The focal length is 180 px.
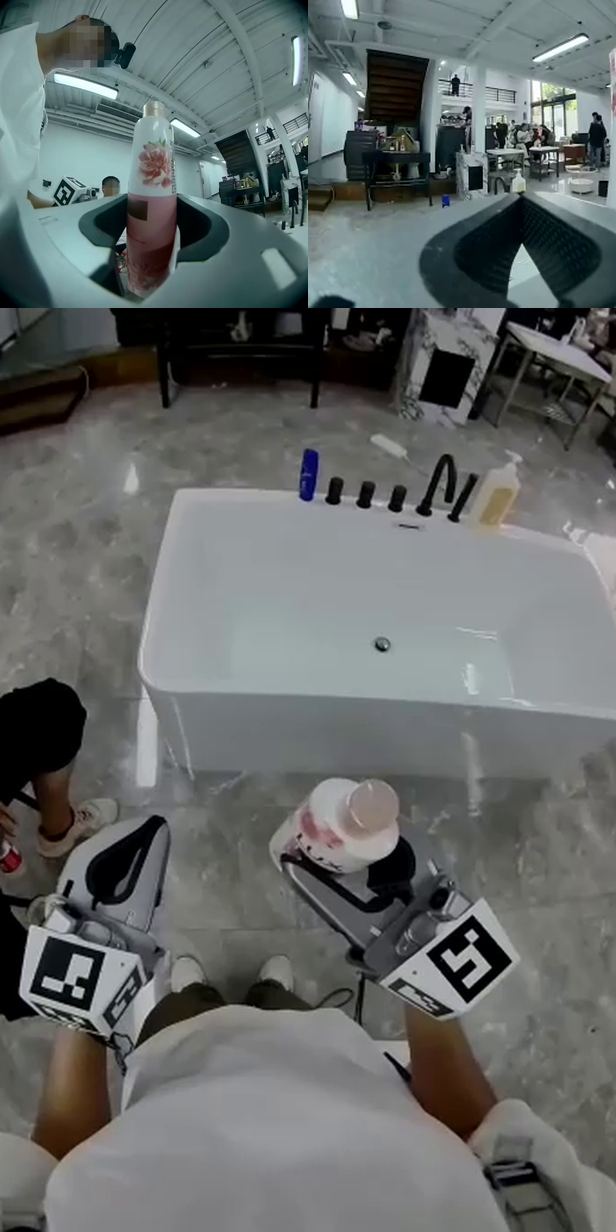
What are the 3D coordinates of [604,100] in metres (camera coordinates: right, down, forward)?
(4.427, -1.498, 4.273)

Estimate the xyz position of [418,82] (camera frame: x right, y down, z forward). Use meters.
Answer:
(-1.134, -1.681, 4.223)

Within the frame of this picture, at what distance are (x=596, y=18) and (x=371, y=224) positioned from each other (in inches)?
169.26

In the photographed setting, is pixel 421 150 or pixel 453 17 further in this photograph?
pixel 421 150

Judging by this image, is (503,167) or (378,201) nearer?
(378,201)

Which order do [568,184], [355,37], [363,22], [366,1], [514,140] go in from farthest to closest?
[514,140] → [568,184] → [355,37] → [363,22] → [366,1]

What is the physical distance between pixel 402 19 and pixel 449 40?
1176 mm

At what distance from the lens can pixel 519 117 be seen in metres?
5.52

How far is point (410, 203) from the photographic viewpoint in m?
3.12

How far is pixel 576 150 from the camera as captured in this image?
4796 millimetres

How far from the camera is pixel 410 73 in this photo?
3.97 meters

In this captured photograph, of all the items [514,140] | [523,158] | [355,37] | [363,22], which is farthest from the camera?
[514,140]

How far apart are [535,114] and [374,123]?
15.396ft

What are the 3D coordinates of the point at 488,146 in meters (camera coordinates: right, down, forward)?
(0.588, -0.153, 4.123)

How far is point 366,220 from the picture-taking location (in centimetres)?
248.4

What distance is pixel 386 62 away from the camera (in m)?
3.54

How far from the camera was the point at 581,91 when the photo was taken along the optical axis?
4457mm

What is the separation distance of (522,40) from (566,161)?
12.639ft

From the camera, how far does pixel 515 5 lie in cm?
168.2

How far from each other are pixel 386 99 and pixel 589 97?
611.8 centimetres

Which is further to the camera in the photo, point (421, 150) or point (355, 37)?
point (421, 150)

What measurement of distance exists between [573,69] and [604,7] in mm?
2618

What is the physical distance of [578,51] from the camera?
2681mm
